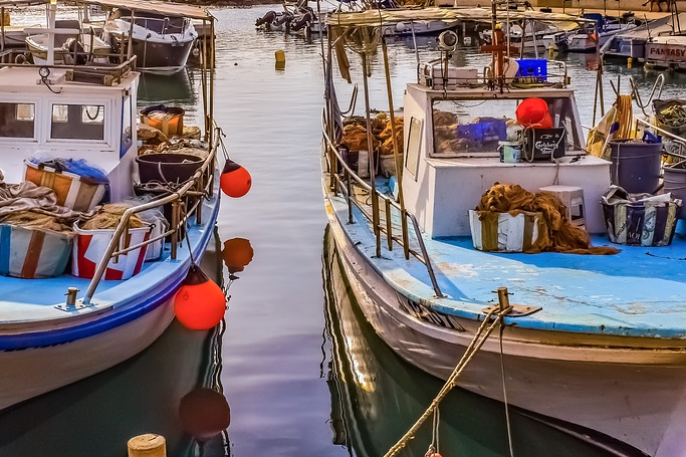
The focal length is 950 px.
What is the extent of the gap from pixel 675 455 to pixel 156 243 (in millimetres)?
5445

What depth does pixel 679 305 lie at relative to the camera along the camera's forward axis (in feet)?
24.8

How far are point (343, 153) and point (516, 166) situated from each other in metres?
4.27

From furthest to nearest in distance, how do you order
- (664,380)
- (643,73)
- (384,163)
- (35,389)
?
(643,73) > (384,163) > (35,389) > (664,380)

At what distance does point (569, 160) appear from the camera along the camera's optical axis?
33.1 feet

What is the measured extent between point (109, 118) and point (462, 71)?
4203 millimetres

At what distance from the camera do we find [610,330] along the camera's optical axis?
7.00 meters

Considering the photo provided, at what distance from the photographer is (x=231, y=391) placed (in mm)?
10064

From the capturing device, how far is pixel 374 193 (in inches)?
388

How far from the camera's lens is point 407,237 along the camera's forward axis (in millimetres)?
9444

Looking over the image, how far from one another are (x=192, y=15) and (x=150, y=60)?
1117 inches

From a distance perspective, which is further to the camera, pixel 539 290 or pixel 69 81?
pixel 69 81

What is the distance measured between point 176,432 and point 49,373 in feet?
4.36

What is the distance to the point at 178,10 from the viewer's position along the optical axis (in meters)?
12.1

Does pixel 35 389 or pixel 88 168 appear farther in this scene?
pixel 88 168

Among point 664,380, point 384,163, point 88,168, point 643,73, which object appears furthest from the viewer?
point 643,73

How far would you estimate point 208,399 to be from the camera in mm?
9877

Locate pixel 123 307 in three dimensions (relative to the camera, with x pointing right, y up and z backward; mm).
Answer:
(-2019, -722, -8756)

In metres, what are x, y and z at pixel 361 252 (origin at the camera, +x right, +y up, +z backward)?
(0.19, -0.24, -9.85)

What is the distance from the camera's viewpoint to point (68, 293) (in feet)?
27.4

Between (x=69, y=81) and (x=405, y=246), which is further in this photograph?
(x=69, y=81)

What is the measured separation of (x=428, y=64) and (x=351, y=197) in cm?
193

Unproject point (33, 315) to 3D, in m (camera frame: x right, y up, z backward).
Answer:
(-2.60, -0.73, -8.02)
